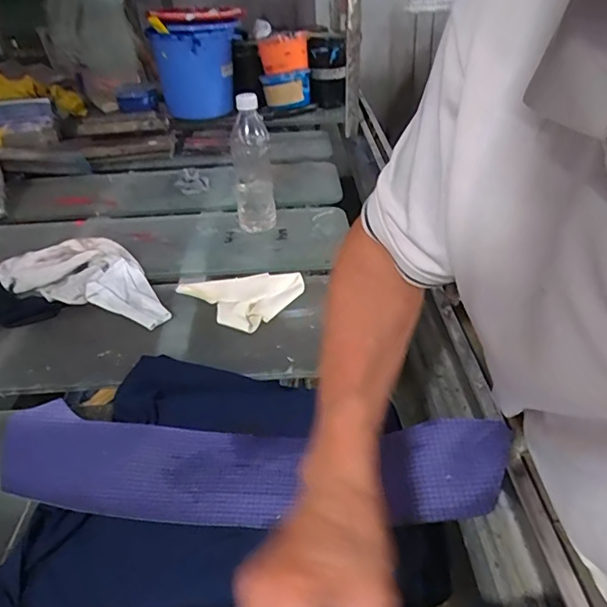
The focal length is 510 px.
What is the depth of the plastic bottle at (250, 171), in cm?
78.1
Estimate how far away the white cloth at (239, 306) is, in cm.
67.5
